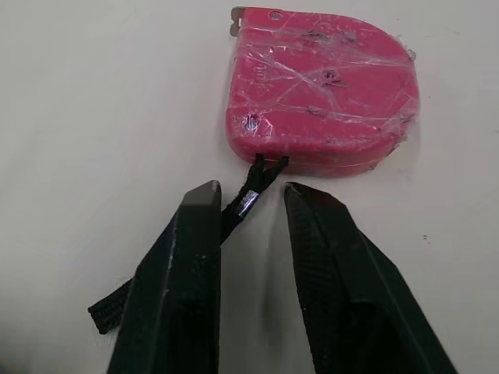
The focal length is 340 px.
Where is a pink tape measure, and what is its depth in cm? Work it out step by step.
Location: (323, 89)
Edge pixels: (229, 87), (418, 102)
Size in the image = sqrt((418 - 229)^2 + (102 - 87)^2) = 190 px
Real size ≈ 5.7 cm
Depth = focal length * real size / size in the image = 340 * 5.7 / 190 = 10.2 cm
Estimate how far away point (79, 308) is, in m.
0.09
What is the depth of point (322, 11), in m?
0.14
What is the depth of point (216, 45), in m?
0.14
